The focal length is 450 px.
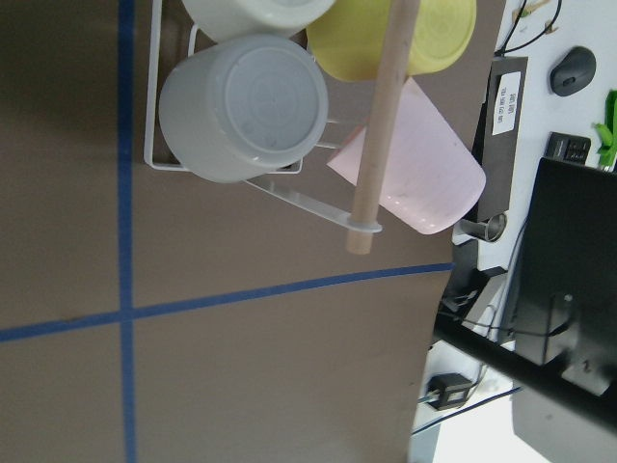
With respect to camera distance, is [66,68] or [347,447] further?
[347,447]

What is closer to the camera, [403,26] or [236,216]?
[403,26]

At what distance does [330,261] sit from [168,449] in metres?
0.24

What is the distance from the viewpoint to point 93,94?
29.6 centimetres

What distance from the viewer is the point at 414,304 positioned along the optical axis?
0.57m

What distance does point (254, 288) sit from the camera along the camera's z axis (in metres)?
0.42

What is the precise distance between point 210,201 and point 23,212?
131mm

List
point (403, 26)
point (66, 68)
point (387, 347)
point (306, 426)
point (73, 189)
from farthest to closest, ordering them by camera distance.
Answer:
point (387, 347), point (306, 426), point (73, 189), point (66, 68), point (403, 26)

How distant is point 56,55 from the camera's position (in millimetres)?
277

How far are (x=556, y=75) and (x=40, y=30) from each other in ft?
2.54

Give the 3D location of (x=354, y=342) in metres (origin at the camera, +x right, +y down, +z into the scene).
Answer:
(0.053, 0.134, 0.530)

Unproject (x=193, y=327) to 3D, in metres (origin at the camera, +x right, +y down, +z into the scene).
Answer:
(-0.103, 0.087, 0.397)

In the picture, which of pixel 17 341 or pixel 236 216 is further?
pixel 236 216

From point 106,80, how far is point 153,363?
9.14 inches

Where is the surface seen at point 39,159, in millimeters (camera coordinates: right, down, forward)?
(-176, -46, 290)

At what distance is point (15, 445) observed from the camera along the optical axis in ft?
1.11

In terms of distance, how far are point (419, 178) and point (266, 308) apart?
230 mm

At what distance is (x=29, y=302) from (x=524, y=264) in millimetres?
606

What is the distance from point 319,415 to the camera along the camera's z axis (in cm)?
53.4

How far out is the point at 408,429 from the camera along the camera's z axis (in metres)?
0.66

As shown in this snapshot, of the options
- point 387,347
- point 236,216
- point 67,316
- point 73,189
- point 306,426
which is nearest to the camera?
point 73,189

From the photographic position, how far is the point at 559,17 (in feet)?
2.39

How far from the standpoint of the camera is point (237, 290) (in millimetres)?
412
